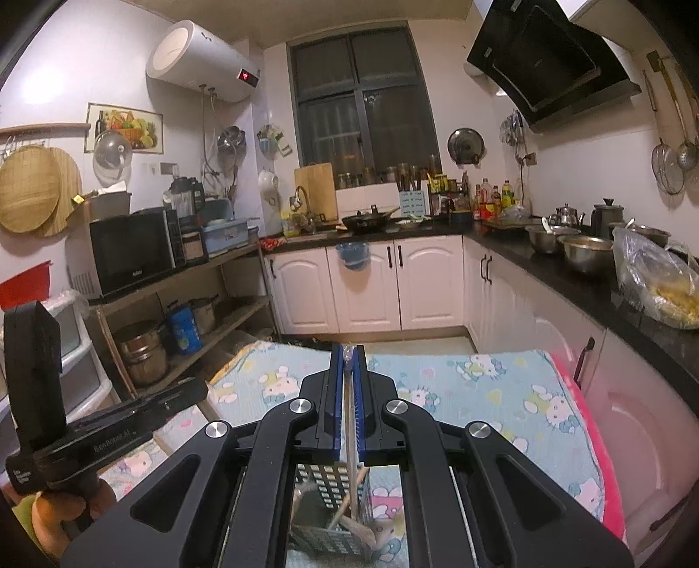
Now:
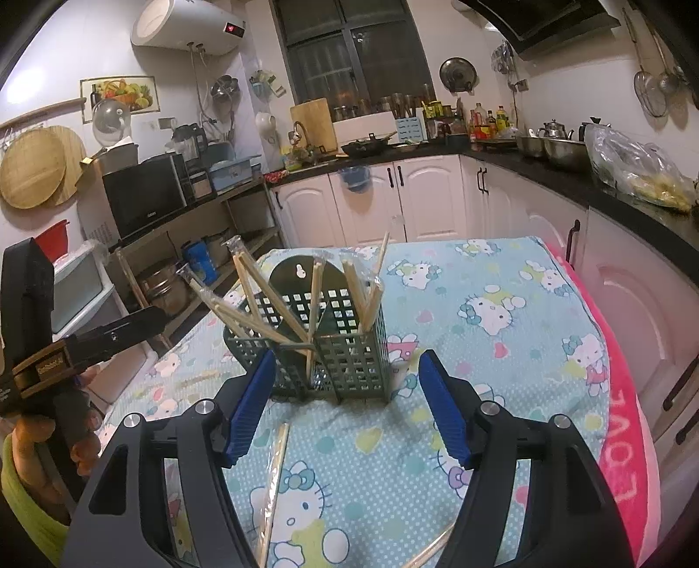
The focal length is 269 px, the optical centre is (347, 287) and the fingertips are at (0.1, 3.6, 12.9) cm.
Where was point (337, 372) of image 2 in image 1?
[314, 528]
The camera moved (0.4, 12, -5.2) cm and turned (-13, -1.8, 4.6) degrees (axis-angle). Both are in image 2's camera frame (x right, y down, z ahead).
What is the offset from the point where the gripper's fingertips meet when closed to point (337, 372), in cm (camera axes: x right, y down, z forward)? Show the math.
In image 1: (314, 528)
Lens distortion: too large to triangulate
Depth by eye ≈ 28.5 cm
Right of the camera ≈ -1.1 cm
Down from the camera ≈ 9.2 cm
From the fingertips = (right, down, depth) - fingertips = (-1.1, 9.2, 28.5) - (0.1, 3.6, 12.9) = (-1.2, 5.6, 15.6) cm
Between the fingers? no
